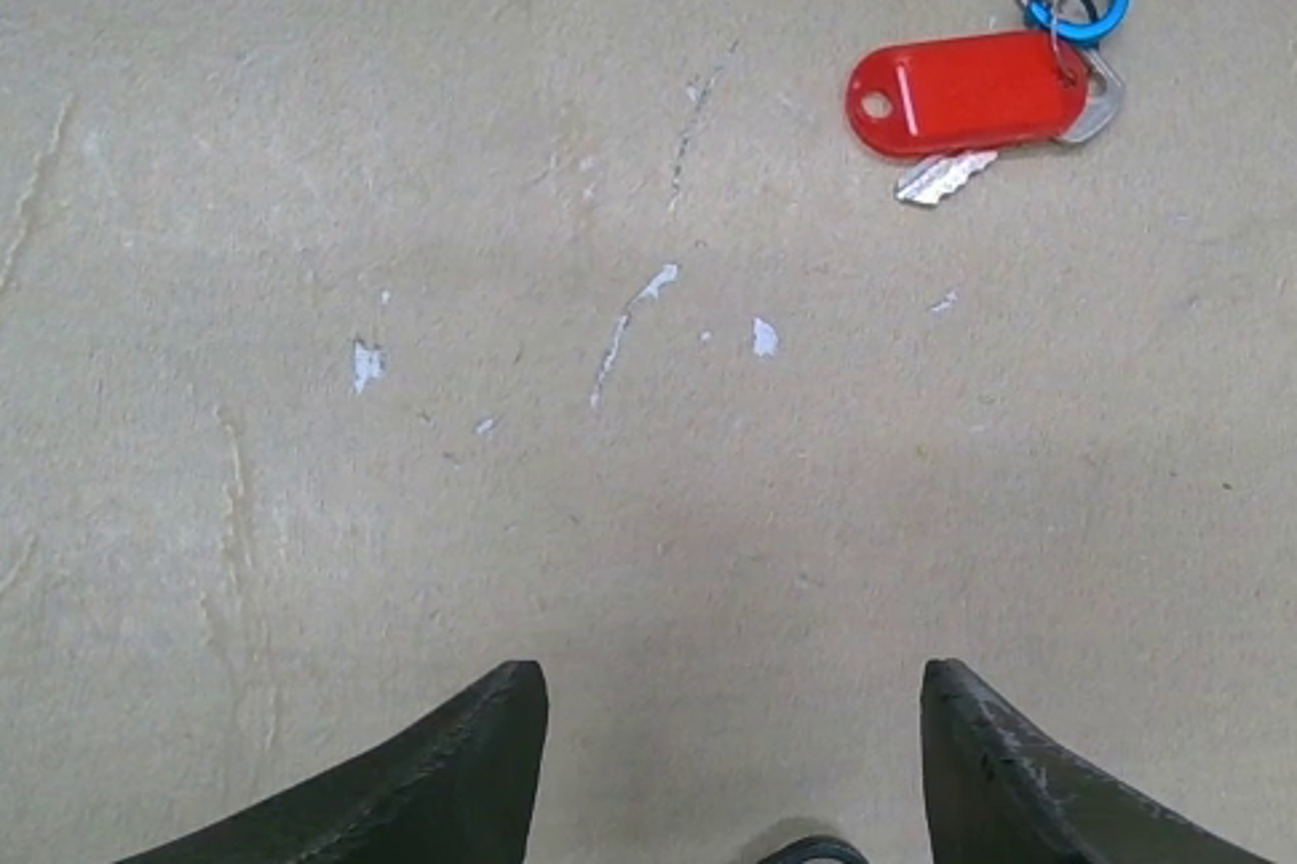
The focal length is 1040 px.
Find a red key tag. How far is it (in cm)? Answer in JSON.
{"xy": [1004, 86], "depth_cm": 20.3}
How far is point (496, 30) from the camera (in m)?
0.19
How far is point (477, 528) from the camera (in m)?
0.18
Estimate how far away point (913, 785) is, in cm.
19.8
